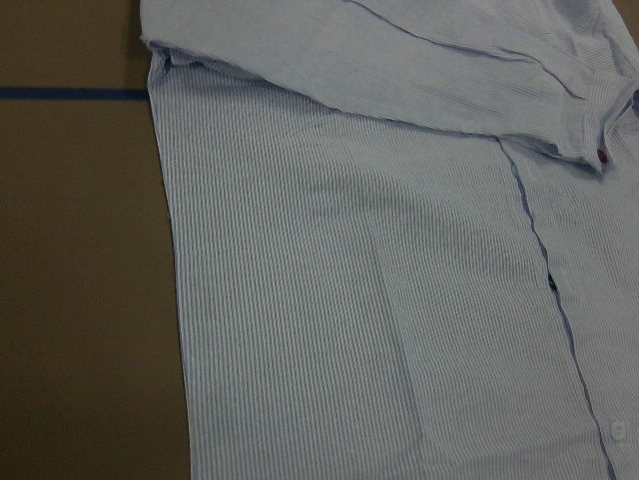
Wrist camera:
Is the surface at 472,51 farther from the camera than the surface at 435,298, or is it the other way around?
surface at 472,51
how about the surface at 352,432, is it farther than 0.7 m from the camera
No
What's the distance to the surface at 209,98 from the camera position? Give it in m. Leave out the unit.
0.328
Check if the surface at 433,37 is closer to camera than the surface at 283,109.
No
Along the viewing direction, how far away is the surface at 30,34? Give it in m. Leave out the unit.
0.317
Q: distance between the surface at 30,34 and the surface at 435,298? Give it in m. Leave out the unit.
0.331
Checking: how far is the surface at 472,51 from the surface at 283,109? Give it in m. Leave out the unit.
0.196
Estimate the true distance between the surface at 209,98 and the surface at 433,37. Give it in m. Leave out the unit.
0.212
